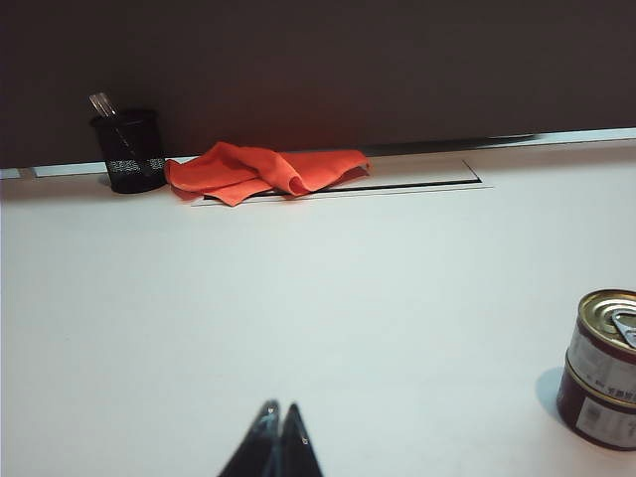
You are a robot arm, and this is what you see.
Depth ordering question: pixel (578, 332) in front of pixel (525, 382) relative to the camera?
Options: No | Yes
Yes
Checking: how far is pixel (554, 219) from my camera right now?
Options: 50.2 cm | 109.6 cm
50.2 cm
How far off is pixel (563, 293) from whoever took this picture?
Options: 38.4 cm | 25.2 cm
38.4 cm
